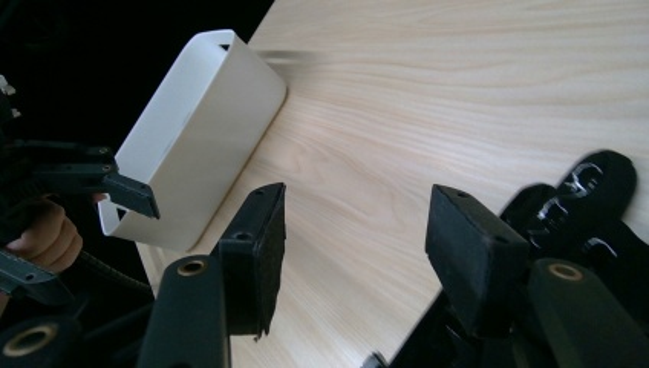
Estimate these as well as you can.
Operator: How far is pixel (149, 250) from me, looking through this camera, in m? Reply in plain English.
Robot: The distance from the camera to pixel (149, 250) is 0.499 metres.
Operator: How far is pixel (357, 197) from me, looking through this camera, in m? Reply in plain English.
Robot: The distance from the camera to pixel (357, 197) is 0.279 metres.
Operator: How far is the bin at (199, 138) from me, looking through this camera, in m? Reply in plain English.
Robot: The distance from the camera to the bin at (199, 138) is 0.367 metres.
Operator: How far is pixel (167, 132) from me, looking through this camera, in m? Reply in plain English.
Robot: The distance from the camera to pixel (167, 132) is 0.523 metres.
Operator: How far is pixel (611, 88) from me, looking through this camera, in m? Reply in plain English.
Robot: The distance from the camera to pixel (611, 88) is 0.188 metres.
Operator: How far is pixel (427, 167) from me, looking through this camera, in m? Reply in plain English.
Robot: The distance from the camera to pixel (427, 167) is 0.246 metres.
